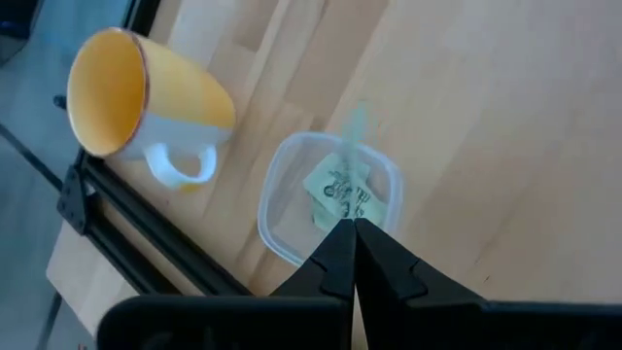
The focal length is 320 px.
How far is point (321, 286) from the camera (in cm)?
6.1
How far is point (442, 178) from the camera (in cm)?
21.8
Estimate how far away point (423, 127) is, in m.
0.224
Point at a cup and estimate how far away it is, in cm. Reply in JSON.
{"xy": [150, 106], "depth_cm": 19.5}
